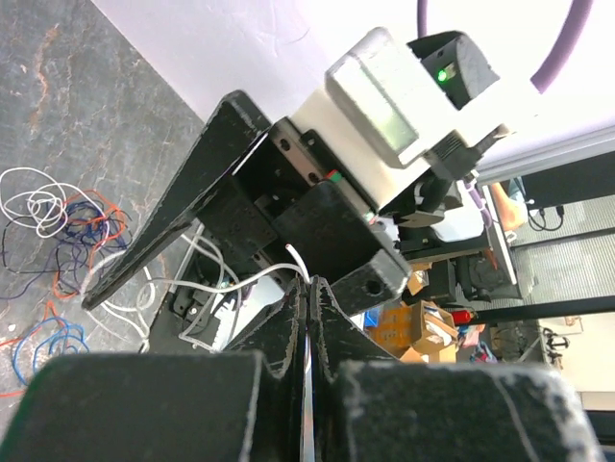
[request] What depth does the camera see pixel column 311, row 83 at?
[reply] It's about 688 mm away.
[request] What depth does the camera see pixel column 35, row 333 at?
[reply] It's about 426 mm away.
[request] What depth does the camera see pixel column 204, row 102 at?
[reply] It's about 729 mm away.
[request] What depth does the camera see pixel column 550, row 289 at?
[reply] It's about 3981 mm away.
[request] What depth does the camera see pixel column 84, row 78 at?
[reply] It's about 545 mm away.
